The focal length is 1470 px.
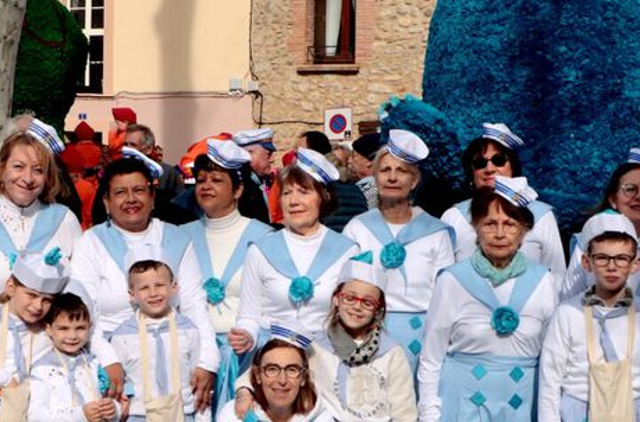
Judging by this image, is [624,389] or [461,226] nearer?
[624,389]

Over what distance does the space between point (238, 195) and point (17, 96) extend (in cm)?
707

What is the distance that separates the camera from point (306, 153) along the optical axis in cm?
589

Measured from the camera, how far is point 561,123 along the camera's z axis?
303 inches

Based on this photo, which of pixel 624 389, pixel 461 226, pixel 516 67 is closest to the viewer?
pixel 624 389

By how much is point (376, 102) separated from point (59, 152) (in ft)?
59.2

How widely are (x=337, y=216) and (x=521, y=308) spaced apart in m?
2.21

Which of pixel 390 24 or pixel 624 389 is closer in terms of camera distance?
pixel 624 389

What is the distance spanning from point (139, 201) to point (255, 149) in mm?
2094

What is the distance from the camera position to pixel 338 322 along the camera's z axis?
5495 millimetres

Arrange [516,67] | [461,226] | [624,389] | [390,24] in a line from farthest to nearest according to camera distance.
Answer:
[390,24]
[516,67]
[461,226]
[624,389]

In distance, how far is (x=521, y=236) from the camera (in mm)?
5606

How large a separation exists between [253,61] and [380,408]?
781 inches

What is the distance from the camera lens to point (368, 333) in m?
5.44

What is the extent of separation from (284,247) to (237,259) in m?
0.31

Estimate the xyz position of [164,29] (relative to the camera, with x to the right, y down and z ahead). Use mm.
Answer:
(-2699, -3138, 25657)

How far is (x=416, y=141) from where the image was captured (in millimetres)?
6076

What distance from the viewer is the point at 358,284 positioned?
541 cm

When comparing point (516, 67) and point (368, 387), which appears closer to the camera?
point (368, 387)

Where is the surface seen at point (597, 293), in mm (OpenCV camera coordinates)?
(1000, 297, 5326)

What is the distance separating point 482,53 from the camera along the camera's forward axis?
25.7 ft

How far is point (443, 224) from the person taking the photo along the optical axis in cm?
614

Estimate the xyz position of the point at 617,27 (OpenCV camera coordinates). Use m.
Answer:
(1.54, -0.95, 7.74)
